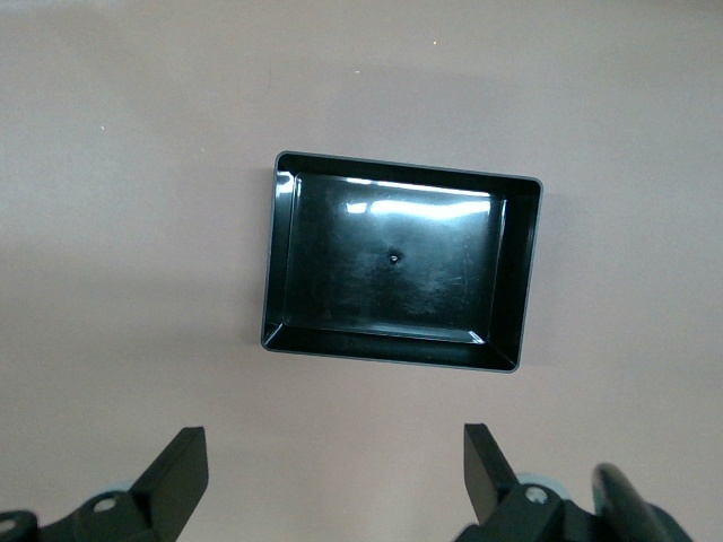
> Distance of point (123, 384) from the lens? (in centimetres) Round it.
about 64 cm
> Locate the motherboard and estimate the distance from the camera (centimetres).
I don't see any motherboard in this image.
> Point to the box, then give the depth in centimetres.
(399, 274), 63 cm
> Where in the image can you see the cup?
I can't spot any cup.
